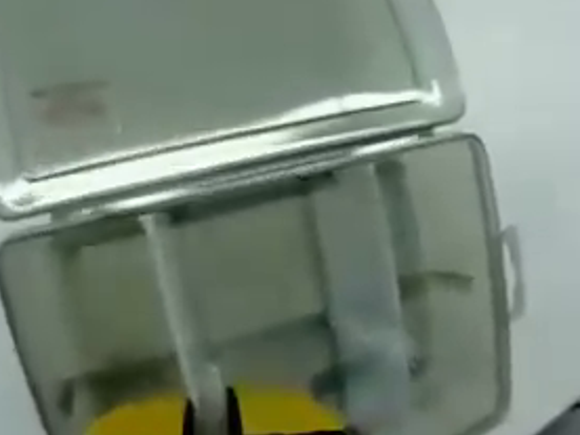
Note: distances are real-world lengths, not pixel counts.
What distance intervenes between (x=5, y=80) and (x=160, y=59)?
0.05 meters

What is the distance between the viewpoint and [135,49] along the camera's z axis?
0.13 meters

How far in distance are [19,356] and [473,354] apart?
166 mm

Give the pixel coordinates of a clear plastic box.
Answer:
(467, 341)

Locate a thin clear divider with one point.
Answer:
(171, 305)

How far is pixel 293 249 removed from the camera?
0.573ft

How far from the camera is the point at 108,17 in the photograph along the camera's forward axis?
0.422 ft

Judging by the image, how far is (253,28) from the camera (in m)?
0.15

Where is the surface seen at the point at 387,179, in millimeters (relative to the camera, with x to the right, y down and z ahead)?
(42, -15, 186)

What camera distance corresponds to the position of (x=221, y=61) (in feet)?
0.48

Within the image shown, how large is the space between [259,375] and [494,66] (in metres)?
0.19

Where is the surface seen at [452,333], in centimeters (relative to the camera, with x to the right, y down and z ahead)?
(7.3, 5.0, 18.4)

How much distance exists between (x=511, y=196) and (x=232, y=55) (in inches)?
6.34

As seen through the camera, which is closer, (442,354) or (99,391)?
(99,391)

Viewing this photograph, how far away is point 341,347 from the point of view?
18.3 cm

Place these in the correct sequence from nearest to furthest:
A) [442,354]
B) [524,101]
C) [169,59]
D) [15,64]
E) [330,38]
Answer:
[15,64], [169,59], [330,38], [442,354], [524,101]

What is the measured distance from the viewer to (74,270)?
14.7 centimetres

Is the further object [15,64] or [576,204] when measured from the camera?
[576,204]

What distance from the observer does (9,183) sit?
106 mm
